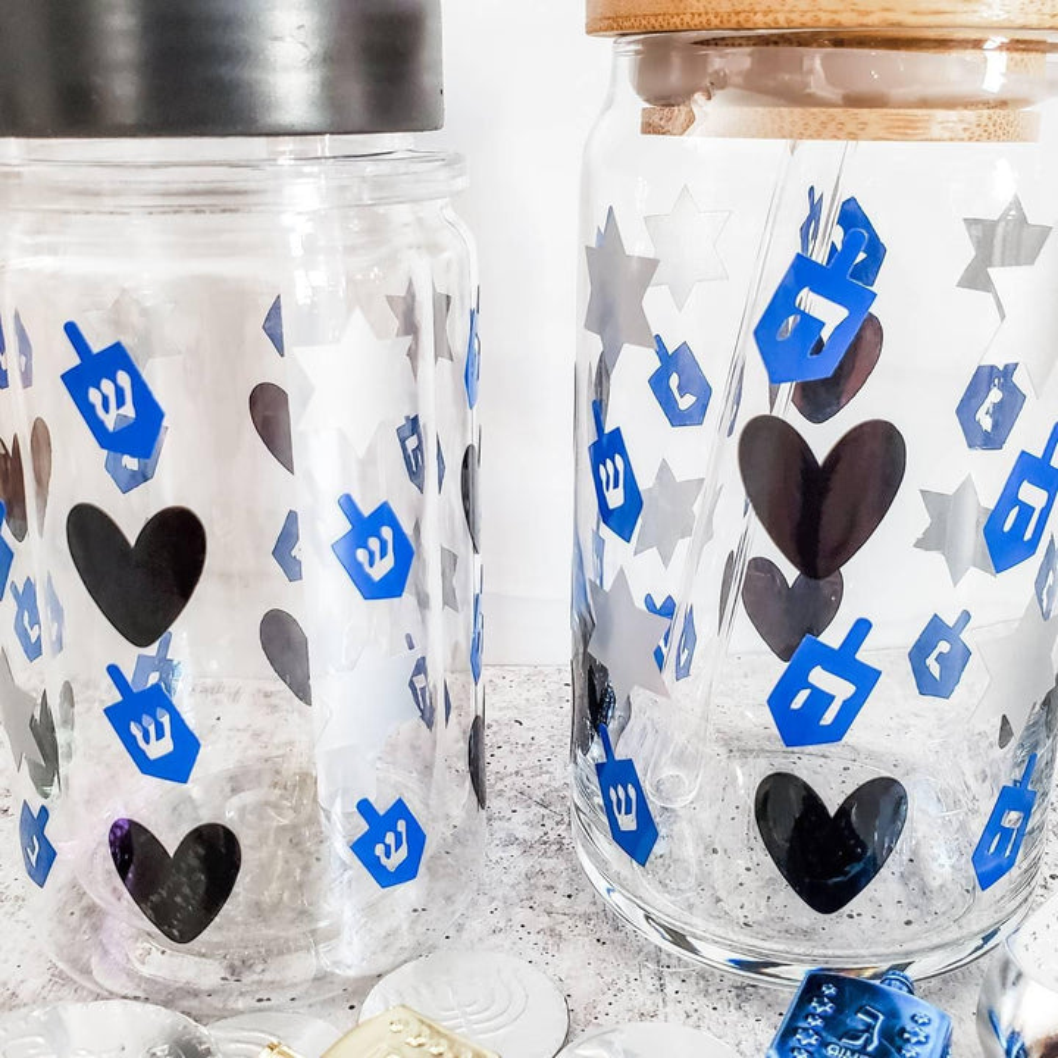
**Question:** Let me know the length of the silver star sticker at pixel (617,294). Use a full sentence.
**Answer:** The physical length of the silver star sticker at pixel (617,294) comes to roughly 2 cm.

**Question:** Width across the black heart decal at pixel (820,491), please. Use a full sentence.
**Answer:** The real width of the black heart decal at pixel (820,491) is roughly 2 cm.

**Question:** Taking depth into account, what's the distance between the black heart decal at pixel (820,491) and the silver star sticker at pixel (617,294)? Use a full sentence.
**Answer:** The estimated distance from the silver star sticker at pixel (617,294) to the black heart decal at pixel (820,491) is 4 cm.

